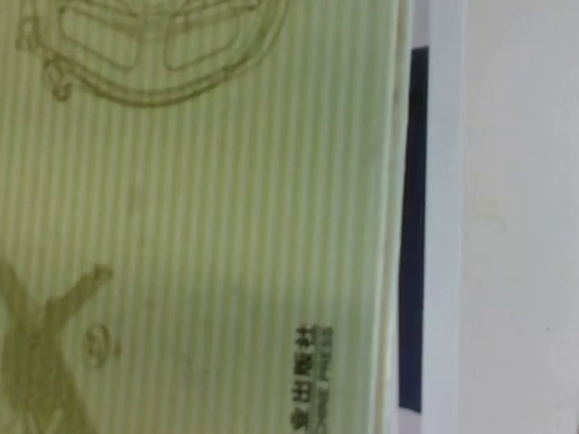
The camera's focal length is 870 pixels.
Q: Going by depth from the camera, is the spot at (522, 55) the nearer one relative to the spot at (454, 170)?
A: No
Q: Give me the range from the camera to the spot at (503, 290). Use millimeters. Roughly is fine.
A: 243 mm
Q: Looking at this photo, what's the depth of the spot at (507, 307)? Use millimeters. Roughly is fine.
A: 242 mm
Q: Let me know the depth of the spot at (481, 352). Use millimeters. Roughly is fine.
A: 243 mm
Q: Say the depth of the spot at (504, 117). Use millimeters. Roughly is fine.
A: 245 mm
Q: Kindly provide the distance between the spot at (522, 55) and the spot at (471, 95). Use millimeters. Roughly is fine.
A: 17 mm
